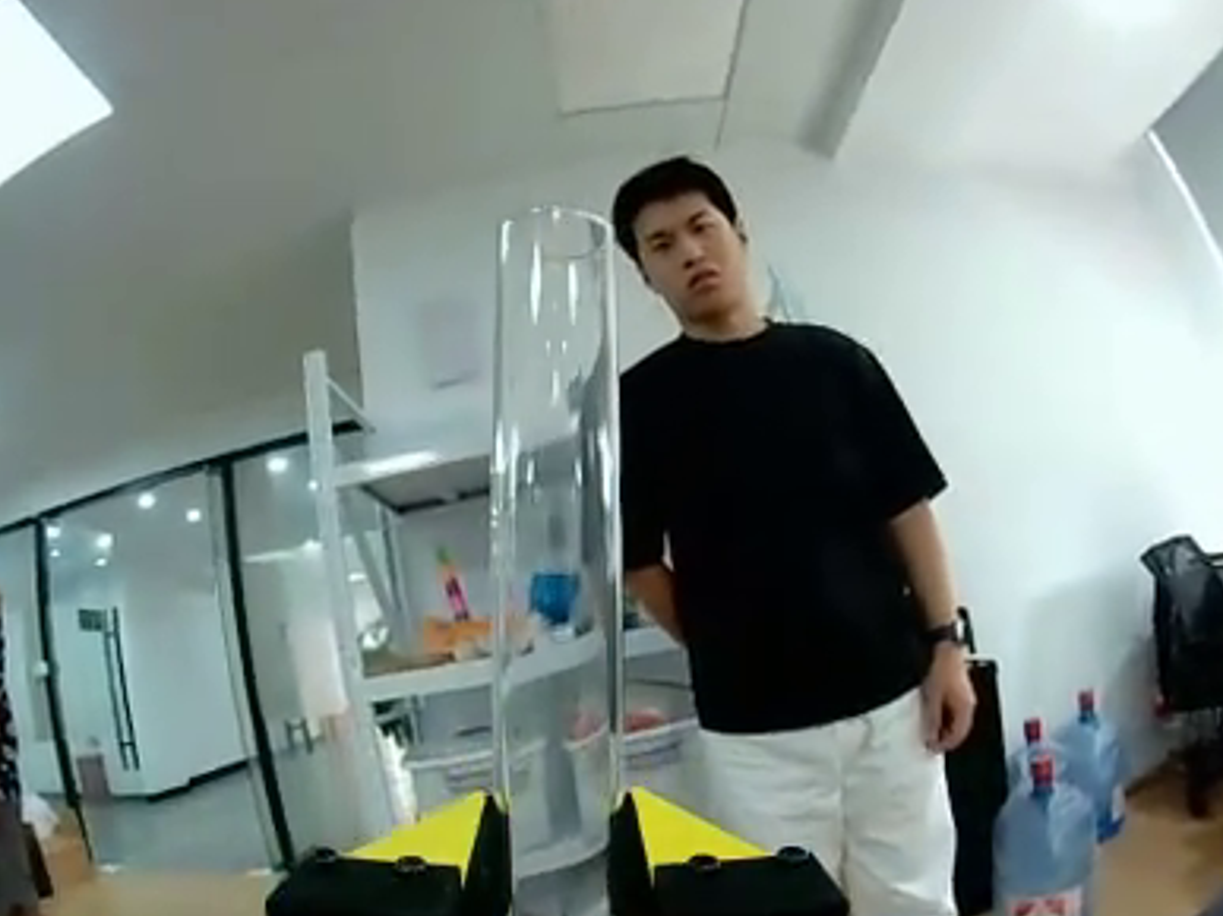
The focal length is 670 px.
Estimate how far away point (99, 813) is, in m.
3.33
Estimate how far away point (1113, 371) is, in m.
1.77
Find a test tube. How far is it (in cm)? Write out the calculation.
Position in the image: (551, 342)
Edges: (494, 722), (614, 720)
Span in pixels = √((614 − 494)² + (722 − 720)²) = 120 px
Real span ≈ 1.9 cm
Distance from the camera = focal length × real span / span in pixels = 670 × 1.9 / 120 = 10.6 cm
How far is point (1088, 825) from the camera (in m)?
1.11
